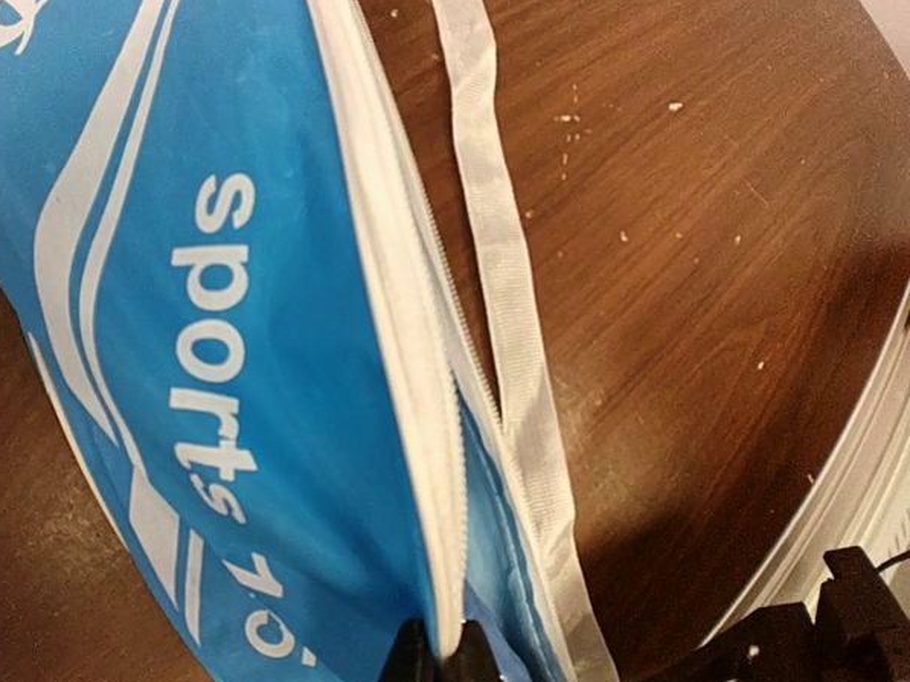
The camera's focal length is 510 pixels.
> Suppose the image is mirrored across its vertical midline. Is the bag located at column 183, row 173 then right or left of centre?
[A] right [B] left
A
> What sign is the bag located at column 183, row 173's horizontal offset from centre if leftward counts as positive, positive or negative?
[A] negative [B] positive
B
